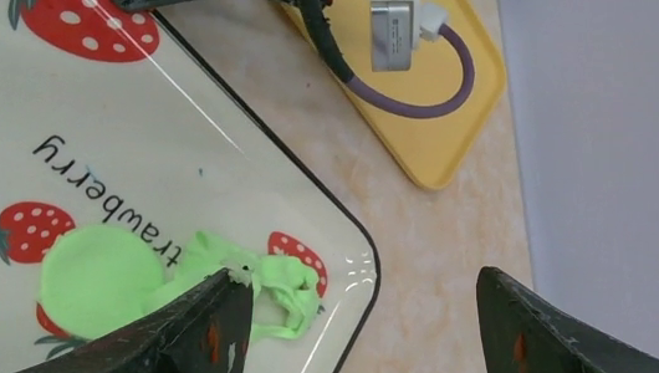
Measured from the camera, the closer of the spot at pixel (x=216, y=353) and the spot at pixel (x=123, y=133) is the spot at pixel (x=216, y=353).
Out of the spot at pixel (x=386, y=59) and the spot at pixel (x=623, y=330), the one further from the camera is the spot at pixel (x=623, y=330).
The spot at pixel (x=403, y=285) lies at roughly 45.2 cm from the camera.
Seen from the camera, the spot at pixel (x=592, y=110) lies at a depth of 55.9 cm.
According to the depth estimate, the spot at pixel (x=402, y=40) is 31.5 cm from the camera.
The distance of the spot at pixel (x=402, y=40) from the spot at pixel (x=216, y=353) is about 24.0 cm.
